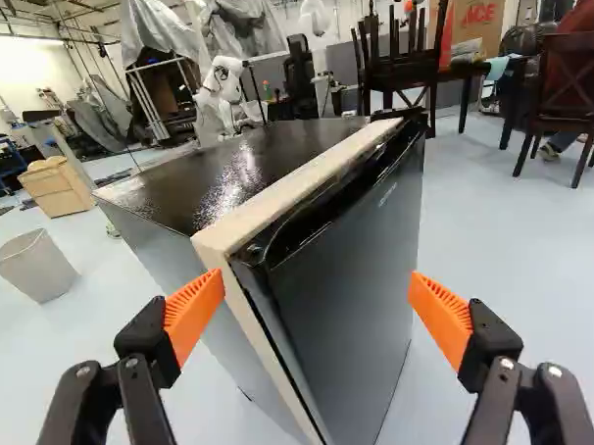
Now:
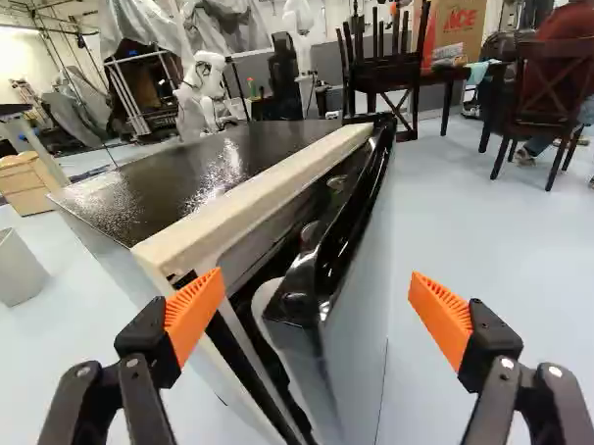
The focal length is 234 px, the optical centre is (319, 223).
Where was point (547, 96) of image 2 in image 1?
[572, 90]
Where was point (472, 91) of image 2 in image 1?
[491, 87]
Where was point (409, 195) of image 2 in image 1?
[427, 194]
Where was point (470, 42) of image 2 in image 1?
[489, 37]
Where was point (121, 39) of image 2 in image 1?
[141, 47]
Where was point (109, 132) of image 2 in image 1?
[130, 137]
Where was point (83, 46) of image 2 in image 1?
[105, 55]
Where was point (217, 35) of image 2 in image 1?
[233, 40]
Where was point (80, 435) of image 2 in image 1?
on the gripper
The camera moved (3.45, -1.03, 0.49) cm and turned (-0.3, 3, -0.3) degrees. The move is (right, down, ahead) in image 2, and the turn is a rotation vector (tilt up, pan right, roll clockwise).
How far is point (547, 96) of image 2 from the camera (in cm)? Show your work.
Same point in image 1: (572, 90)
Lens distortion: too large to triangulate
Depth ≈ 138.3 cm
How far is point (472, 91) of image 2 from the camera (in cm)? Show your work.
Same point in image 1: (491, 87)
Lens distortion: small
Without the rotation = (491, 87) rotated by (0.3, -3, 0.3) degrees = (474, 91)
Disparity in x = 474 − 472 = 2 px, too small to triangulate
Depth ≈ 379.2 cm
